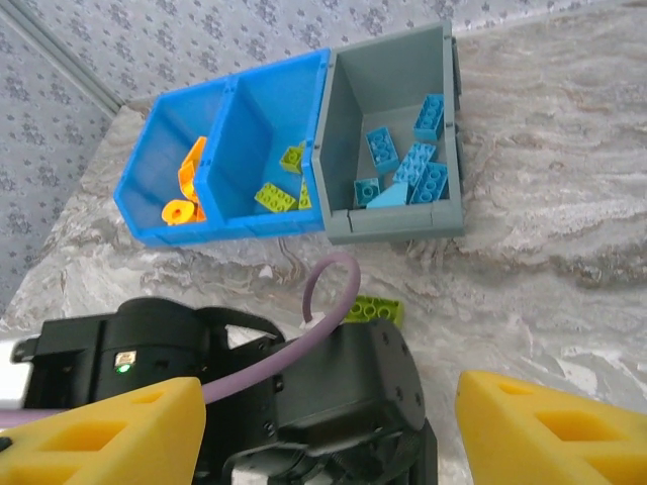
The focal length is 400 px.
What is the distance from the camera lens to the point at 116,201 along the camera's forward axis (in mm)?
556

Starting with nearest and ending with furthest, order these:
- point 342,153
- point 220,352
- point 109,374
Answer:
point 109,374, point 220,352, point 342,153

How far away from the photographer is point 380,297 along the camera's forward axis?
17.77 inches

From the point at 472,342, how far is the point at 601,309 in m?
0.119

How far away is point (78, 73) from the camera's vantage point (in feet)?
2.830

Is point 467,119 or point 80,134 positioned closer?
point 467,119

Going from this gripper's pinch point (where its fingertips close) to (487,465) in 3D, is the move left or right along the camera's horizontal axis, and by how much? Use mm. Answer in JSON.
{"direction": "right", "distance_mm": 31}

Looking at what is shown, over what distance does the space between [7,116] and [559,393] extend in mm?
984

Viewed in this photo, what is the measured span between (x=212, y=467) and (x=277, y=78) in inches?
20.19

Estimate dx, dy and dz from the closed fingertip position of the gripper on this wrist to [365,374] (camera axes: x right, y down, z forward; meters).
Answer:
(0.016, 0.020, 0.074)

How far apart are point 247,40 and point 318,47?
13.7 centimetres

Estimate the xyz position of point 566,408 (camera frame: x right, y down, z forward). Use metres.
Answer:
(0.043, 0.030, 0.070)

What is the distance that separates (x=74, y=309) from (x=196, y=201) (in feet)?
0.902

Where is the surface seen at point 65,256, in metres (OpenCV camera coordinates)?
(-0.474, 0.024, 0.713)

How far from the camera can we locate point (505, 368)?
0.371 meters

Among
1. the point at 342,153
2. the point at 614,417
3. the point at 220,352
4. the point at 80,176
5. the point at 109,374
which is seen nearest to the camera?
the point at 614,417

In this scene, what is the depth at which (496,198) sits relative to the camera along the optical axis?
1.502ft

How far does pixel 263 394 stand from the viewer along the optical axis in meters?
0.185

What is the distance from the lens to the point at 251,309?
50.8 centimetres

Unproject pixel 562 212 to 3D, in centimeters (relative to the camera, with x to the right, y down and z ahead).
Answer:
(25.6, -3.3, 42.2)

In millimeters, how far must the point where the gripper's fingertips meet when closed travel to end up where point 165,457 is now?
37

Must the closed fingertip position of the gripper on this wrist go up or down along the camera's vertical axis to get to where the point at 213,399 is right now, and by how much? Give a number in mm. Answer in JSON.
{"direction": "down", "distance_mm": 28}

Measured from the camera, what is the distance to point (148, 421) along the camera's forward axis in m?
0.069

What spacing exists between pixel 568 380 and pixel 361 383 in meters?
0.279

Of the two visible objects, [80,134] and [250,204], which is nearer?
[250,204]

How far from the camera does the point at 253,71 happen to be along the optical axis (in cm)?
56.3
